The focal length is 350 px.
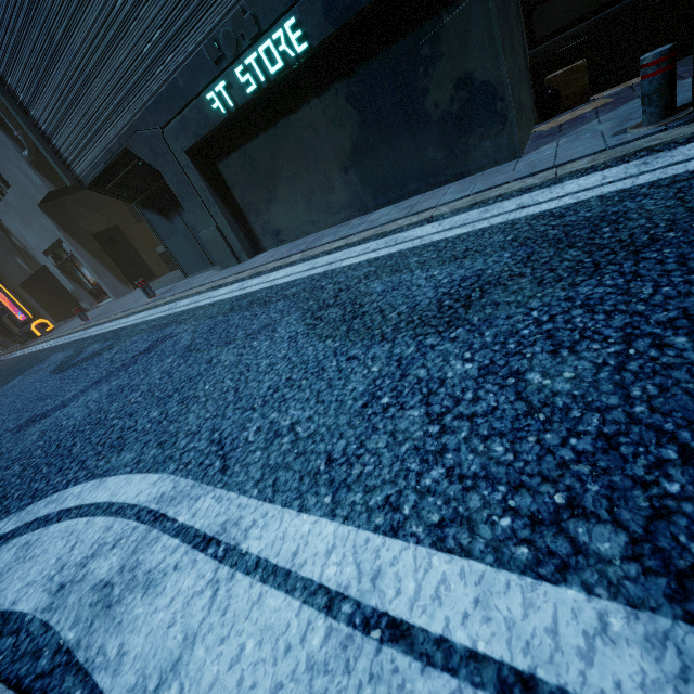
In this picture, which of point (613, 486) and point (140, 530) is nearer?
point (613, 486)

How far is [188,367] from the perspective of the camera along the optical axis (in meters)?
3.41

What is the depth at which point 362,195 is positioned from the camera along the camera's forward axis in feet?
18.2

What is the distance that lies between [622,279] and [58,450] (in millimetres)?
4321

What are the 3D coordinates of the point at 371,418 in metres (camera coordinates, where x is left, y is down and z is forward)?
(-0.11, 0.33, 1.63)

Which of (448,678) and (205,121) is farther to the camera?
(205,121)

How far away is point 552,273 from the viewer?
1.97 m

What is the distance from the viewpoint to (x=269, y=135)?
561cm

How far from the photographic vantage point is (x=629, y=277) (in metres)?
1.66

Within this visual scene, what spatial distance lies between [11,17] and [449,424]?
9.99m

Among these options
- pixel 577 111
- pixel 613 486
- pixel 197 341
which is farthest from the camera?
pixel 577 111

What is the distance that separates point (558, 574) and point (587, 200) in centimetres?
270

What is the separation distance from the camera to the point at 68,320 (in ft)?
55.9

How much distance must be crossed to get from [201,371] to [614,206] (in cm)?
342

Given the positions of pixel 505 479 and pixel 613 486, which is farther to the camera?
pixel 505 479

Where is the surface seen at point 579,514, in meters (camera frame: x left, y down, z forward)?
(-0.63, 0.46, 0.94)

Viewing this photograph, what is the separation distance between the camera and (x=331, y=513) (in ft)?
4.25

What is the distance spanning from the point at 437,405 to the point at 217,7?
19.7 feet

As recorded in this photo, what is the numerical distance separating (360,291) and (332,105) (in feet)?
11.4

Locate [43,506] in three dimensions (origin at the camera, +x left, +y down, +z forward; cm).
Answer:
(203, 107, 232)

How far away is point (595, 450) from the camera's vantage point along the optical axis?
107 cm

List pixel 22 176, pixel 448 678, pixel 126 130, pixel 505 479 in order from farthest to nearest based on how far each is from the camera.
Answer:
pixel 22 176 > pixel 126 130 > pixel 505 479 > pixel 448 678

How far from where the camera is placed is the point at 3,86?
7.27 meters
